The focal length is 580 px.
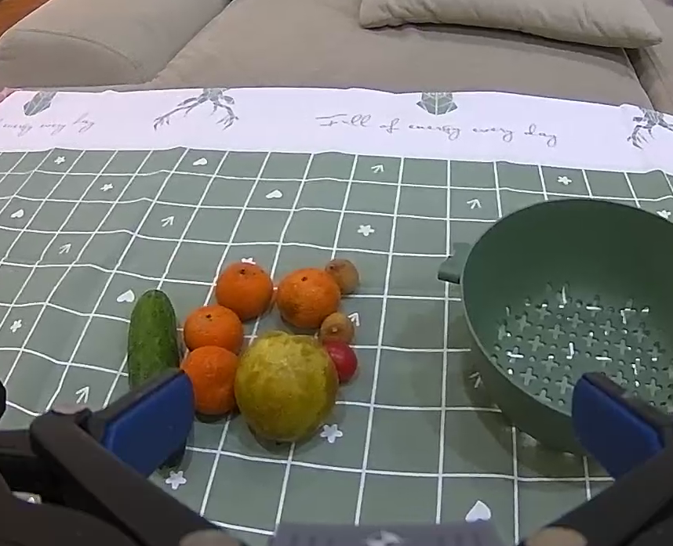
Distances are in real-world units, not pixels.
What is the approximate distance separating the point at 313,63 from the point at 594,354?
558 millimetres

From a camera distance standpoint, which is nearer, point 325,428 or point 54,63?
point 325,428

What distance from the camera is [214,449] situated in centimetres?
37.4

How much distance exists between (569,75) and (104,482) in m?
0.80

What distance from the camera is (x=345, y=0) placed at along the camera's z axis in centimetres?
92.2

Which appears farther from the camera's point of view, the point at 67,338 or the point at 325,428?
the point at 67,338

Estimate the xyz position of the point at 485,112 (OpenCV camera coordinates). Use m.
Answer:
(0.175, -0.190, 0.662)

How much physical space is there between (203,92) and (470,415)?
1.841 ft

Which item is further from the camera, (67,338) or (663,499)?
(67,338)

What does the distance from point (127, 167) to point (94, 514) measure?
1.998ft

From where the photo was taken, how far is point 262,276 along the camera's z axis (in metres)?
0.45

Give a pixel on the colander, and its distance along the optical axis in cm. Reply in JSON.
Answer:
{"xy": [606, 328], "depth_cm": 42.1}

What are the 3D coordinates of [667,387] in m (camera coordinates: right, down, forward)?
(0.237, 0.087, 0.373)

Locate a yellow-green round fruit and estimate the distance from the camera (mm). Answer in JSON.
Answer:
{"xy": [286, 387], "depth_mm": 342}

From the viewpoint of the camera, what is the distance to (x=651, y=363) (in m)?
0.39

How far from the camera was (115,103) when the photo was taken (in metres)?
0.74

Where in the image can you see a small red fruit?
(341,359)

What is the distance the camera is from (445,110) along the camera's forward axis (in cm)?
66.7

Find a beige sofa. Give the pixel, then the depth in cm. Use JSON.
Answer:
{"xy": [316, 23], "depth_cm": 87.0}

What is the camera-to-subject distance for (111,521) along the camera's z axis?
6.6 cm

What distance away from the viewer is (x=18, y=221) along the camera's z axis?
567 mm
